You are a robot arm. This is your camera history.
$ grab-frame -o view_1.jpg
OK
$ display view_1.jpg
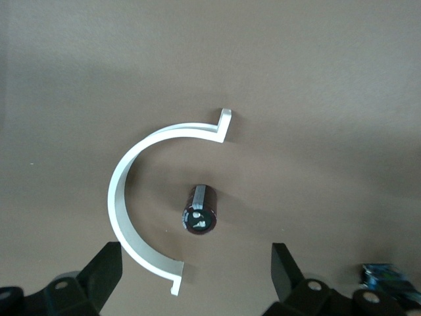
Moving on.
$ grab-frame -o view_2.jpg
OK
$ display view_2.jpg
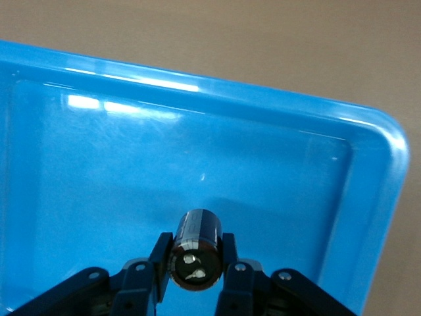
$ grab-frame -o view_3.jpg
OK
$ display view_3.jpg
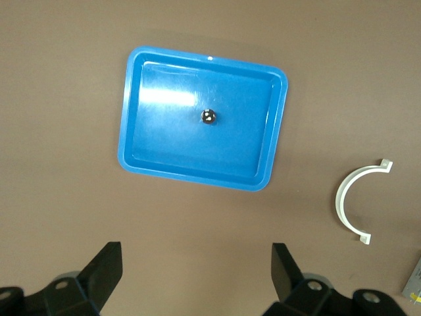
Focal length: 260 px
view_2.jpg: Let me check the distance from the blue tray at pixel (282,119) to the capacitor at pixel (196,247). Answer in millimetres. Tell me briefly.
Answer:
The distance is about 113 mm.
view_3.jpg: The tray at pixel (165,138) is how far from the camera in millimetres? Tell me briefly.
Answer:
Depth: 569 mm.
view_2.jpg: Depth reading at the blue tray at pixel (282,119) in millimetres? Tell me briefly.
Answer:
It's about 190 mm away.
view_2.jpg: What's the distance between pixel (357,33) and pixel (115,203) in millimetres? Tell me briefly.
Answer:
I'd say 237 mm.
